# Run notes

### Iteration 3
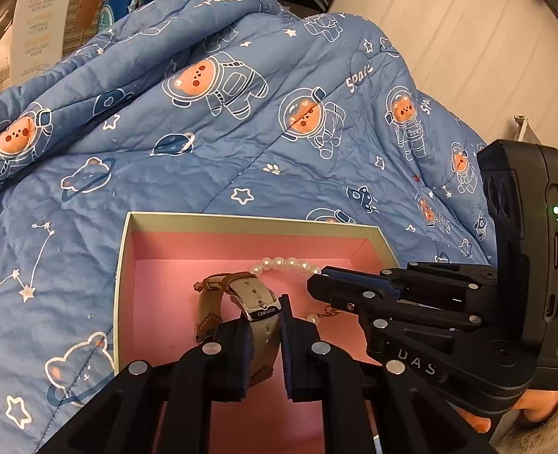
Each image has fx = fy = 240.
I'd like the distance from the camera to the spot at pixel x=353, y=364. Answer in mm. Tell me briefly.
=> Close to 67 mm.
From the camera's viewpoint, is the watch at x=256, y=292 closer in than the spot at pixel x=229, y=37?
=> yes
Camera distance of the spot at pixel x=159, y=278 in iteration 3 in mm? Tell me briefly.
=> That's 151 mm.
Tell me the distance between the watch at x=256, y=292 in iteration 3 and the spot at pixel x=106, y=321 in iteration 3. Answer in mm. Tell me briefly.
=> Estimated: 102 mm.

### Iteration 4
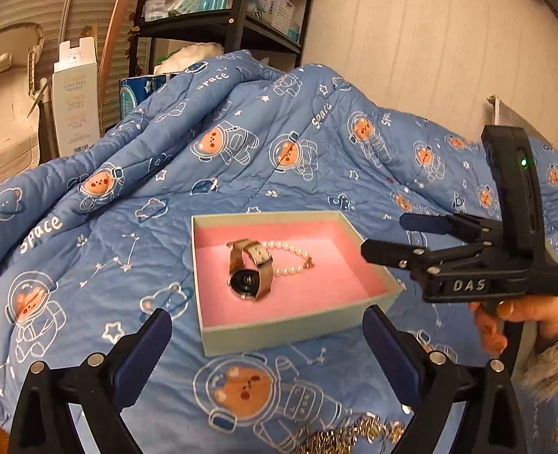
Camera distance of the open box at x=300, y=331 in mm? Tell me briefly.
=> 198 mm from the camera.
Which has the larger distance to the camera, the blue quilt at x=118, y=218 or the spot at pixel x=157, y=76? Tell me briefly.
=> Looks like the spot at pixel x=157, y=76.
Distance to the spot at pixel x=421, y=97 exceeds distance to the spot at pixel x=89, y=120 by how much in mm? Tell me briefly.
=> Around 651 mm deeper.

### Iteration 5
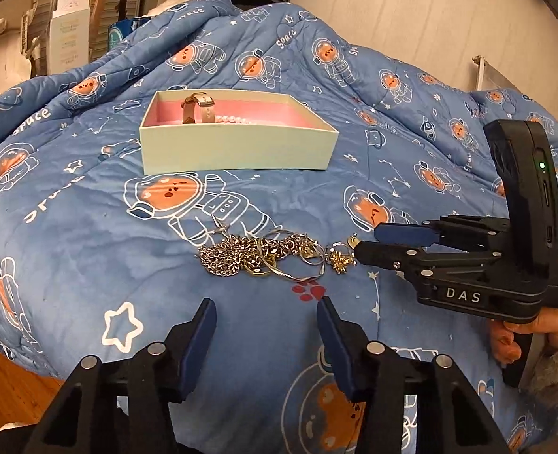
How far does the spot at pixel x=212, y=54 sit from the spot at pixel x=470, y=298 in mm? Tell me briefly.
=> It's about 518 mm.

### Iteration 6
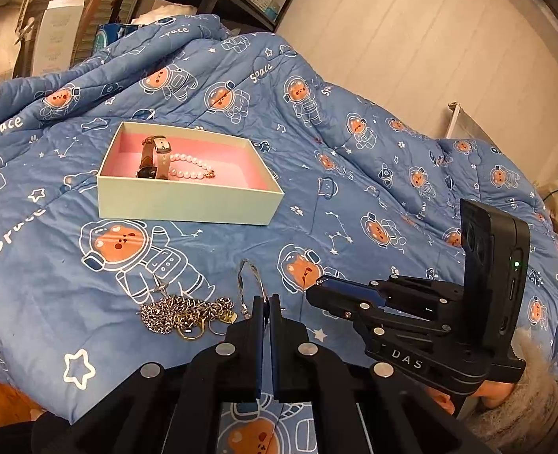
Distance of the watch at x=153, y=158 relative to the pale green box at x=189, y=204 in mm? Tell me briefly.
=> They're about 80 mm apart.
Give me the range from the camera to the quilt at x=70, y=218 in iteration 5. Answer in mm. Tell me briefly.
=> Maybe 133 mm.
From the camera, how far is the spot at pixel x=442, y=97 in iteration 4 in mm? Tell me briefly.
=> Depth: 996 mm.
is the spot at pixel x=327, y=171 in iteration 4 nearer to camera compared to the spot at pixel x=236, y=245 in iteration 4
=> no
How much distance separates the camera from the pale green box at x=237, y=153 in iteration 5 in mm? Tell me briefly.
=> 222 mm or so.
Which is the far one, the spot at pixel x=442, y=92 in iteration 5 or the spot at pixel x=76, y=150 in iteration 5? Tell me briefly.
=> The spot at pixel x=442, y=92 in iteration 5, it's more distant.
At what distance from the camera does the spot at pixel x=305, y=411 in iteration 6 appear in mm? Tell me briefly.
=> Roughly 143 mm.
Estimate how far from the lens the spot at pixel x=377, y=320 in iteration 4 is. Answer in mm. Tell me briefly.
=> Estimated at 92 mm.
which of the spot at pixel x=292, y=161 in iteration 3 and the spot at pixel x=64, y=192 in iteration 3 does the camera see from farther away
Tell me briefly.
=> The spot at pixel x=292, y=161 in iteration 3 is the more distant one.
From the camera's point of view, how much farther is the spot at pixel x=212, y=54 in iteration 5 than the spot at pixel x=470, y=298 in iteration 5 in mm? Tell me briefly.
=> My estimate is 281 mm.
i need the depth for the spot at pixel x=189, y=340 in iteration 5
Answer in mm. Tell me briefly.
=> It's about 78 mm away.
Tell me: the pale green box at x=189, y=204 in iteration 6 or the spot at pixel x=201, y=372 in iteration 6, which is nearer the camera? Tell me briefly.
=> That would be the spot at pixel x=201, y=372 in iteration 6.
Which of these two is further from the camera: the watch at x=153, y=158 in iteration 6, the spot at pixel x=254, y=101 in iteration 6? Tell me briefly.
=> That would be the spot at pixel x=254, y=101 in iteration 6.
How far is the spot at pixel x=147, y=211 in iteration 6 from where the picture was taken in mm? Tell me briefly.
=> I'd say 215 mm.
